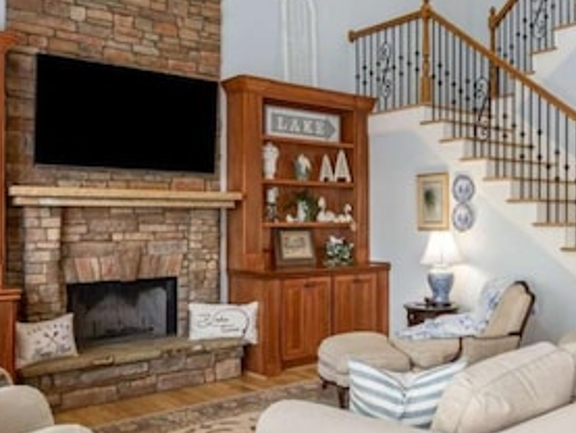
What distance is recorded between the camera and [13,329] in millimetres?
4863

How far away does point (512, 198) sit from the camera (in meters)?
5.50

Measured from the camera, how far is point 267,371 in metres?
5.78

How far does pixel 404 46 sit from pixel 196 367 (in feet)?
13.1

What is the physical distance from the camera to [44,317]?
5.32 metres

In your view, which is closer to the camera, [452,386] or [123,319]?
[452,386]

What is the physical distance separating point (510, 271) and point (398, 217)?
1375 mm

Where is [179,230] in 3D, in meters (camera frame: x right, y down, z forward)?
(-0.90, 0.12, 6.06)

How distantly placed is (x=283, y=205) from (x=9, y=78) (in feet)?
8.33

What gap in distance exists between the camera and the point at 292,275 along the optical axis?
5.94 metres

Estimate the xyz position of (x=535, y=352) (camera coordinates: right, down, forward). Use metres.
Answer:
(0.84, 0.46, 2.18)

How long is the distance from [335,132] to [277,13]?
50.4 inches

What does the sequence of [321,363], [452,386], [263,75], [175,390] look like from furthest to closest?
1. [263,75]
2. [175,390]
3. [321,363]
4. [452,386]

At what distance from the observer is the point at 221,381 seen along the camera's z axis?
574 cm

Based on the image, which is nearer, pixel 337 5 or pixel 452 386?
pixel 452 386

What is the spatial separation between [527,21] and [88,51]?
484 cm

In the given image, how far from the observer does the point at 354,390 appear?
229 centimetres

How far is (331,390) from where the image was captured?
17.1 feet

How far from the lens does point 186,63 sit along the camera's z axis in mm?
6096

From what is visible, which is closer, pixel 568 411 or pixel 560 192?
pixel 568 411

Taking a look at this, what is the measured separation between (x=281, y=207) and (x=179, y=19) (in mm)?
1906

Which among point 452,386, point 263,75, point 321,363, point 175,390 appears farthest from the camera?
point 263,75

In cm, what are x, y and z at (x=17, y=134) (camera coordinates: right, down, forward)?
(-193, -60, 528)
